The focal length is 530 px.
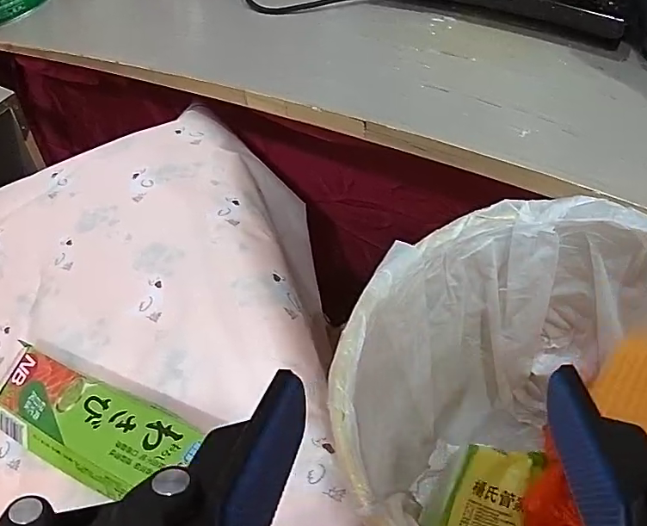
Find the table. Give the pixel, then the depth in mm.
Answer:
(147, 239), 350 mm

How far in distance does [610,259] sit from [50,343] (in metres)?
0.357

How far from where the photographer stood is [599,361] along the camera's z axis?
13.68 inches

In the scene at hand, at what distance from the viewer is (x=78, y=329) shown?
1.006ft

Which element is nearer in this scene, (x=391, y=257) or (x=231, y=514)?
(x=231, y=514)

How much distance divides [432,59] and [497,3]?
0.105 metres

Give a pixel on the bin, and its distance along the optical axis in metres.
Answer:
(388, 282), 0.280 metres

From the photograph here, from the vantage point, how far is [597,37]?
43.6cm

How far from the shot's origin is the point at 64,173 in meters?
0.423

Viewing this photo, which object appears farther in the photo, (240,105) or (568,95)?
(240,105)

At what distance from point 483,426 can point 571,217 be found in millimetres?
229

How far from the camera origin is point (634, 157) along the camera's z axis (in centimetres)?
31.1

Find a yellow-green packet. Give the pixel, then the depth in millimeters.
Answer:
(487, 519), 323 millimeters

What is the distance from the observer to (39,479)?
0.242m

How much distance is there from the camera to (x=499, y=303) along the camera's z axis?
0.342m

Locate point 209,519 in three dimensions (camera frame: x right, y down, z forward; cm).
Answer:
(-2.0, 4.0, 7.6)

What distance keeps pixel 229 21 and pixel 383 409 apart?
17.28 inches

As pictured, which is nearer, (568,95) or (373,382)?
(373,382)

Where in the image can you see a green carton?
(95, 433)

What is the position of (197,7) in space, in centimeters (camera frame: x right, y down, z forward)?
(-16.6, -30.6, 58.5)

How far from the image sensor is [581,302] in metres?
0.328
